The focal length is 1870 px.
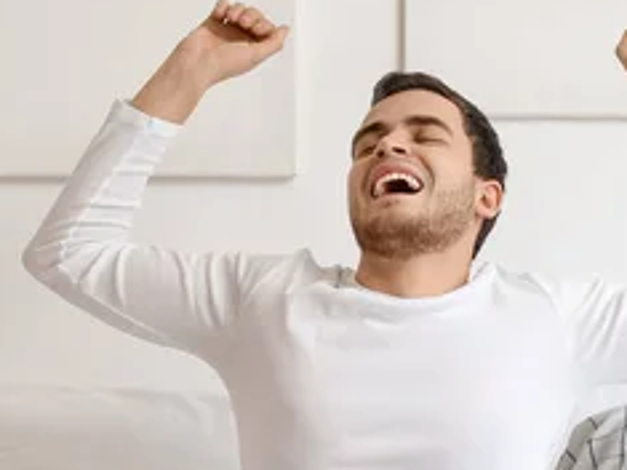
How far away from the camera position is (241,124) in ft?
9.61

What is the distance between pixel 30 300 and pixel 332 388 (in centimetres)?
93

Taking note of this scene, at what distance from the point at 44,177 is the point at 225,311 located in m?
0.76

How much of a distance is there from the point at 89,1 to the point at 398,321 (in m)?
1.03

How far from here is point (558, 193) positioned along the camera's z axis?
2900mm

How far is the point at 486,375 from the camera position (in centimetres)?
213

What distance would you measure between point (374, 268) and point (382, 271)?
0.04 ft

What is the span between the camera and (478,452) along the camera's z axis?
2.09 m

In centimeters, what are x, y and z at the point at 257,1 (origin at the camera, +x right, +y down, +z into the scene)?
(-9, -36, 296)

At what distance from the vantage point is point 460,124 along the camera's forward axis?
7.78ft

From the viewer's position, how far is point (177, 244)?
9.58ft

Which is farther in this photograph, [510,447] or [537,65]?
[537,65]

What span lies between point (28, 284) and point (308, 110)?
0.51 m

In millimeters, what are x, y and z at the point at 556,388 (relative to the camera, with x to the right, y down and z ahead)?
(286, 180, 2188)

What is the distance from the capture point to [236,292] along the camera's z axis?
7.50 ft

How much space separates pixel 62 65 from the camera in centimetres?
296

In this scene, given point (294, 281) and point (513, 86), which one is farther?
point (513, 86)

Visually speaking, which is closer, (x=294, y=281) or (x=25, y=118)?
(x=294, y=281)

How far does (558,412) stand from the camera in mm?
2188

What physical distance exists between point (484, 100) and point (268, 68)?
13.4 inches

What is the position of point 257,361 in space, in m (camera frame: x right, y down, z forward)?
(-0.07, 0.15, 2.20)
